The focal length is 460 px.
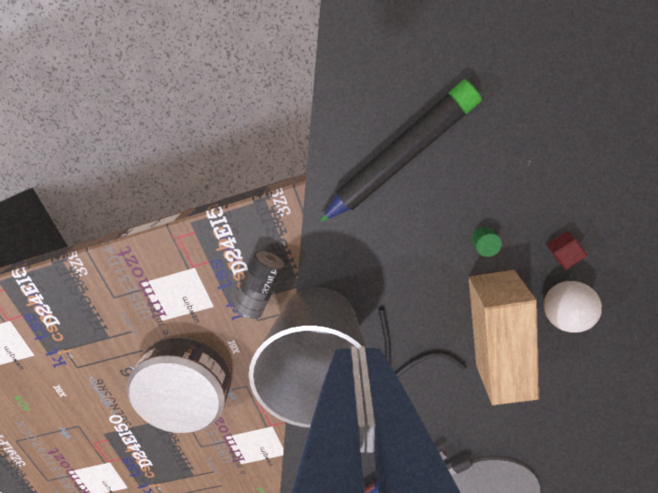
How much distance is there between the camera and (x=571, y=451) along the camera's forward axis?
1.461ft

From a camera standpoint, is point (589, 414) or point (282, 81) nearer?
point (589, 414)

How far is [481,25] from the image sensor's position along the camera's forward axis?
0.975 ft

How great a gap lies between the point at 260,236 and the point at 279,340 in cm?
8.7

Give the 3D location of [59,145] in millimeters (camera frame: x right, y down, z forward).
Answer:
(-635, -238, 1078)

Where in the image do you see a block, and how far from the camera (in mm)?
(505, 336), 334 mm

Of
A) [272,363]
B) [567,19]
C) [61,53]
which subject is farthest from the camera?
[61,53]

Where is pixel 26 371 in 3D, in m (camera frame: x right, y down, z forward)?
(-0.284, 0.117, 0.430)

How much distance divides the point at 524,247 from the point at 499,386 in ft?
0.360

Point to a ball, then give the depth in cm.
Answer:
(572, 307), 33.9 cm

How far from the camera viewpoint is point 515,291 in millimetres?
337

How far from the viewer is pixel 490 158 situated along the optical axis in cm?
33.2

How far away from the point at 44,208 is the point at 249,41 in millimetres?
664

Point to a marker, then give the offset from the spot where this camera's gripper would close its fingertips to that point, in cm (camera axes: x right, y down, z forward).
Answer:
[405, 148], offset (4.2, -10.7, 15.1)

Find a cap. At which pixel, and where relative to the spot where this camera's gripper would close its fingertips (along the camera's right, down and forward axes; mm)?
(486, 241), offset (108, -43, 180)

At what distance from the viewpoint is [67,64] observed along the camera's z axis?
1.004 meters

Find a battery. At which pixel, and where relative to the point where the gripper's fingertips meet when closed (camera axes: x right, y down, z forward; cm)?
(258, 284), offset (-6.5, -1.0, 19.2)

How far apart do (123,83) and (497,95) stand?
37.08 inches

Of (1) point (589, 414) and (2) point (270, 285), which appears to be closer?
(2) point (270, 285)

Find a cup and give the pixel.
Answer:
[302, 352]

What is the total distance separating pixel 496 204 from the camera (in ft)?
1.136

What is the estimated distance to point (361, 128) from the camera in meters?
0.327

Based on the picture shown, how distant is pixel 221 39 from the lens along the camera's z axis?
3.191ft
